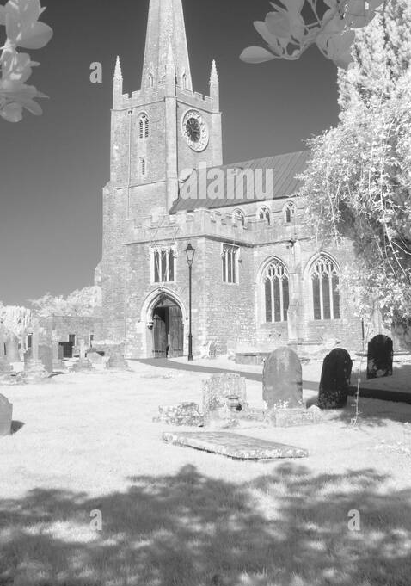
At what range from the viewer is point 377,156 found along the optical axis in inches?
352

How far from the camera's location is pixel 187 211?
1500 inches

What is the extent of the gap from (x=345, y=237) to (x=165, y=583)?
747 centimetres

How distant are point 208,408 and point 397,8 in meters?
8.53

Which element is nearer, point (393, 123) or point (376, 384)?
point (393, 123)

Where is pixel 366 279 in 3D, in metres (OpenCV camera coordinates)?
(2.78, -0.26, 10.70)

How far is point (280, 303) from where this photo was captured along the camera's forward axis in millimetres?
38311

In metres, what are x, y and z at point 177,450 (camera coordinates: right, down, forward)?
(-0.43, 2.47, 10.36)

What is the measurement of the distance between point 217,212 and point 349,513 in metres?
32.1

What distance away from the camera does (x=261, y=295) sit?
3868 centimetres

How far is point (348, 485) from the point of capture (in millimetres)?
7824

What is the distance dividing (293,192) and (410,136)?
107ft

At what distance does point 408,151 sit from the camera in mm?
8482

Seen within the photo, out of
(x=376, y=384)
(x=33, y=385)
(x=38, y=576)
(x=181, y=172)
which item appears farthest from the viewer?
(x=181, y=172)

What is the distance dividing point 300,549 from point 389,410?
889cm

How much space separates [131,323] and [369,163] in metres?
30.7

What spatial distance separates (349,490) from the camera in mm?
7592

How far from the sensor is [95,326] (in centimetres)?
4341

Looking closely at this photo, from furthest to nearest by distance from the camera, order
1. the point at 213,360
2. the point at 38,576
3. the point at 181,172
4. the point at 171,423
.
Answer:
the point at 181,172, the point at 213,360, the point at 171,423, the point at 38,576

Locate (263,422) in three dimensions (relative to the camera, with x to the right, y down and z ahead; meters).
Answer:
(1.18, 2.57, 12.93)

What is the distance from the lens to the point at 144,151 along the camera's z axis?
43922 mm

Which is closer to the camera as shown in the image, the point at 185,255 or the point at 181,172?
the point at 185,255

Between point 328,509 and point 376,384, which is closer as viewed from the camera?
point 328,509
